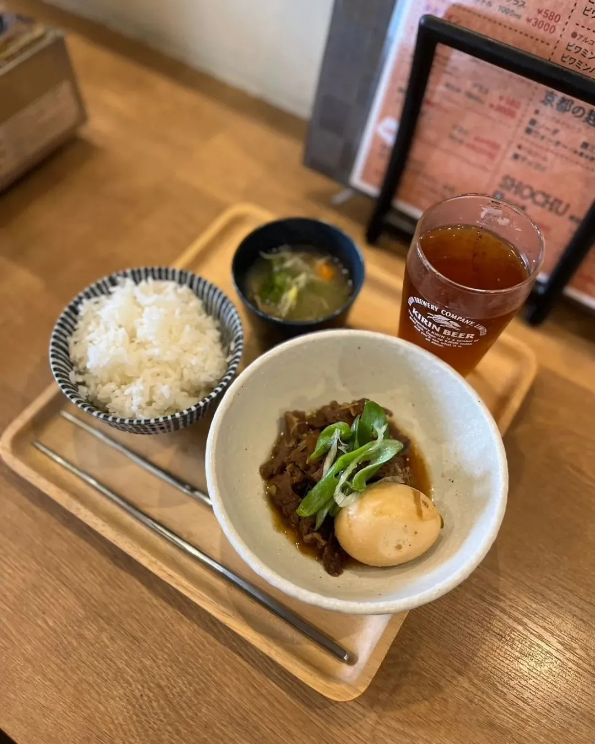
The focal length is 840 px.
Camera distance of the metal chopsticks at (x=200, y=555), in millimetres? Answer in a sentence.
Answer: The distance between the lens and the metal chopsticks at (x=200, y=555) is 471 millimetres.
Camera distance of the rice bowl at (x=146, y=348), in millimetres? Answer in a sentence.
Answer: The distance between the lens and the rice bowl at (x=146, y=348) is 496 millimetres.
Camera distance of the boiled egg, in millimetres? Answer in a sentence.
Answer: The distance between the lens and the boiled egg is 422 millimetres.
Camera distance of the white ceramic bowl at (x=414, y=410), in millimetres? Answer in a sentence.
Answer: The distance between the lens and the white ceramic bowl at (x=414, y=410) is 490 millimetres.
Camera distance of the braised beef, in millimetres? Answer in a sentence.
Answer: The distance between the lens and the braised beef is 460 millimetres.
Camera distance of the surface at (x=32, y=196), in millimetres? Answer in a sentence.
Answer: The distance between the lens and the surface at (x=32, y=196) is 646 millimetres.
